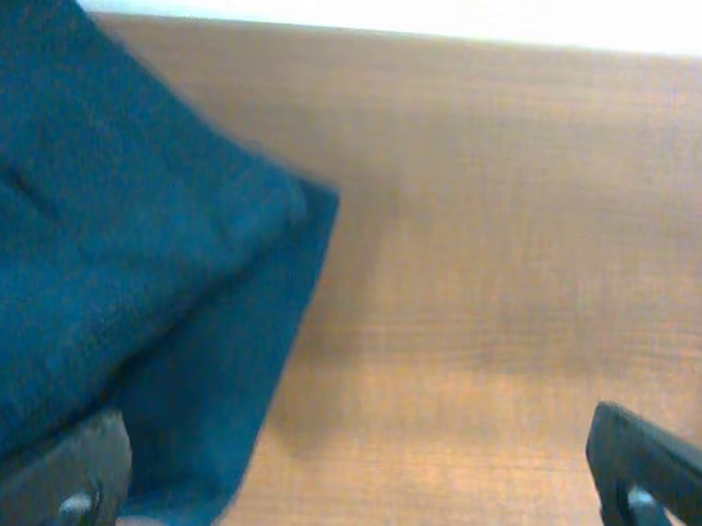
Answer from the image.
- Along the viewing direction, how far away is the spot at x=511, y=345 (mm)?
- Close to 331 mm.
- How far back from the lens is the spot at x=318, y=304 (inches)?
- About 14 in from the camera.
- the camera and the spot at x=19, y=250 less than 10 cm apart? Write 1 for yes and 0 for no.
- 0
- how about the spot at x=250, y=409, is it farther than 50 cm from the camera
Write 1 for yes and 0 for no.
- 0
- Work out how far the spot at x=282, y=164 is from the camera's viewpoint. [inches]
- Looks like 17 in.
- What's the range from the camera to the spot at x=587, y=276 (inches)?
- The spot at x=587, y=276 sits about 14 in away.
